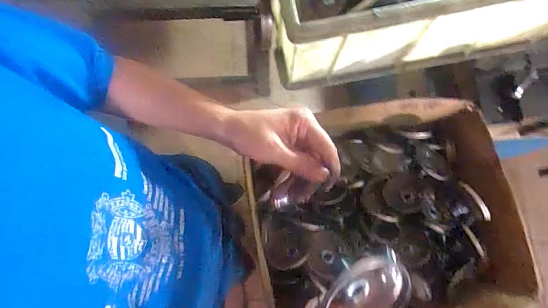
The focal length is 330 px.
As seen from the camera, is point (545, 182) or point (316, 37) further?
point (545, 182)

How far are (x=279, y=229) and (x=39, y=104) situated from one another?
401mm

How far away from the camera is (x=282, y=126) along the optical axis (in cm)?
30.2

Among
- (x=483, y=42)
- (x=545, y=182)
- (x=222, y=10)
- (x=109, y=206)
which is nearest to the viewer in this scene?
(x=109, y=206)

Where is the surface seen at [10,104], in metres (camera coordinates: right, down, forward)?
(-0.203, -0.039, 0.254)

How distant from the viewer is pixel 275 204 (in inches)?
22.68

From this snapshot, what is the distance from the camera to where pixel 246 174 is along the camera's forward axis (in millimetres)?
566

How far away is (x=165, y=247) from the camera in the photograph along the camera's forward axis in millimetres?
332

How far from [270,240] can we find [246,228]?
4.7 cm

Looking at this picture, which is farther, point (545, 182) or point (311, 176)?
point (545, 182)

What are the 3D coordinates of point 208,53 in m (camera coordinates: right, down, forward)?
(-0.310, -0.476, 1.566)

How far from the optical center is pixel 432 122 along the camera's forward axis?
65.7 centimetres

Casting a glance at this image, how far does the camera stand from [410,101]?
0.604 m

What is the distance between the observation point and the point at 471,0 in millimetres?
352

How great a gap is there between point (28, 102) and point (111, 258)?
14.2 centimetres

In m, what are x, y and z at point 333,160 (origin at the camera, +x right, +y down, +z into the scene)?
(0.054, 0.006, 0.299)

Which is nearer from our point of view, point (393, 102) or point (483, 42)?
point (483, 42)

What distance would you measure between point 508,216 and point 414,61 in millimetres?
363

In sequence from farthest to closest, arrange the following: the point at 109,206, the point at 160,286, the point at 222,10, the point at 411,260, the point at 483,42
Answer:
1. the point at 222,10
2. the point at 411,260
3. the point at 483,42
4. the point at 160,286
5. the point at 109,206

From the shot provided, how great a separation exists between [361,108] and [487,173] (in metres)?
0.275

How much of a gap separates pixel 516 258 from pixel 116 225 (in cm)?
67.2

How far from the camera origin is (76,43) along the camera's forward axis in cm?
34.2

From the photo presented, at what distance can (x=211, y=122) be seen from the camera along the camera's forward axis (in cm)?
32.7
